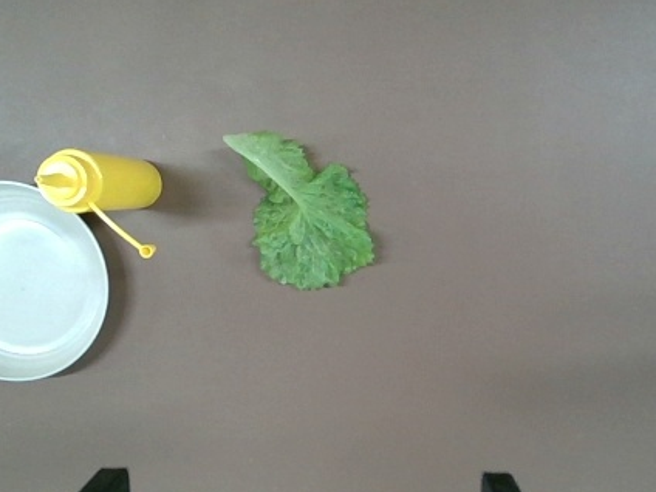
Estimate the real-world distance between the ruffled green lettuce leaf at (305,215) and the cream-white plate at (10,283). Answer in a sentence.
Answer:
It's about 30.8 centimetres.
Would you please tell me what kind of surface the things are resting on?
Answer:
A plain, grey-brown flat surface
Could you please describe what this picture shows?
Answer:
A green lettuce leaf lies on a plain grey-brown surface to the right of a yellow squeeze bottle and a pale plate that is partly out of view, with two dark gripper tips at the bottom edge.
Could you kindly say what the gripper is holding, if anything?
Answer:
Nothing
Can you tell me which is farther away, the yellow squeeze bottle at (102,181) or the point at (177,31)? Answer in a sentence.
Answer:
The point at (177,31) is more distant.
